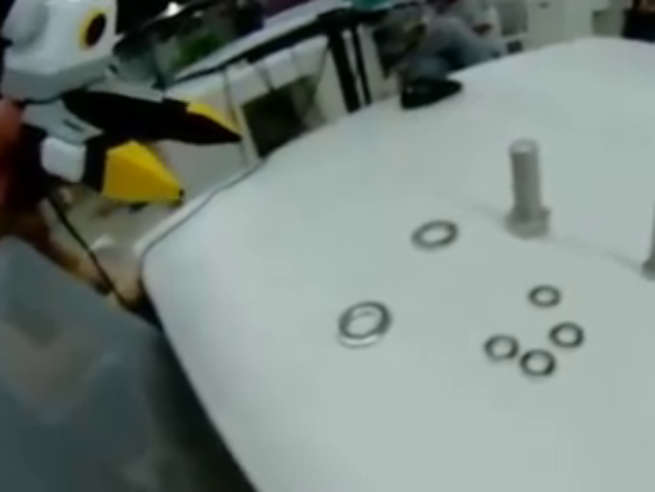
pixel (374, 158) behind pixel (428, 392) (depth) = 285 mm.
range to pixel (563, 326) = 210 mm.
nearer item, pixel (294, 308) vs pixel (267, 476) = Pixel (267, 476).
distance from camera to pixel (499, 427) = 176 mm.
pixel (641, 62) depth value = 657 mm.
